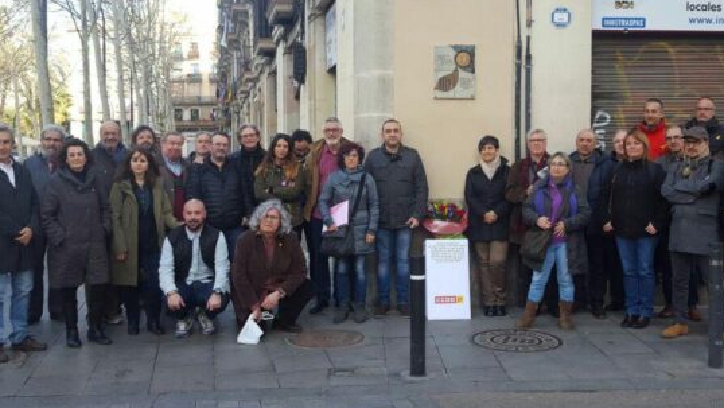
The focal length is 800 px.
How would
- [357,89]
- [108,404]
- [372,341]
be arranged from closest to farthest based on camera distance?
[108,404] → [372,341] → [357,89]

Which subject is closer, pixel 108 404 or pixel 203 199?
pixel 108 404

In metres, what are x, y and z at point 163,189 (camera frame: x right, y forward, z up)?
(-1.93, 7.96, 0.15)

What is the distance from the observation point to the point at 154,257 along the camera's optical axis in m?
7.77

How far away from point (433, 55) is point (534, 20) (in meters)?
1.17

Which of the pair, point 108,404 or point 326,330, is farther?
point 326,330

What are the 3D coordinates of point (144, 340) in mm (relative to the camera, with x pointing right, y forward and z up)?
(-2007, 7628, -1255)

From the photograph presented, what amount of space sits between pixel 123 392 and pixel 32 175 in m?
3.39

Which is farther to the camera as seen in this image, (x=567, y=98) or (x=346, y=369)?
(x=567, y=98)

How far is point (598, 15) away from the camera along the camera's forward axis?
879 cm

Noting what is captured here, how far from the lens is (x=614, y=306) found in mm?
8434

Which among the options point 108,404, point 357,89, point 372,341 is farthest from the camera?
point 357,89

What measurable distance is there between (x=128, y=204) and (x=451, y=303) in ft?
10.7

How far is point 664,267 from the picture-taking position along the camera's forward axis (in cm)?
810

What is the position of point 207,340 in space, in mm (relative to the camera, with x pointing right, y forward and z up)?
(-1413, 7550, -1248)

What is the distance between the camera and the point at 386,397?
5840 mm

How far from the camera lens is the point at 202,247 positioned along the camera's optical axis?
7.71 m

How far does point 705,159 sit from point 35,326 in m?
6.61

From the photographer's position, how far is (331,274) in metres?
9.76

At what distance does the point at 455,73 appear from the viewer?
861 cm

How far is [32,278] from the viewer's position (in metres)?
7.45

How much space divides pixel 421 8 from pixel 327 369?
409 cm

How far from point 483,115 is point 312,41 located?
5.15m
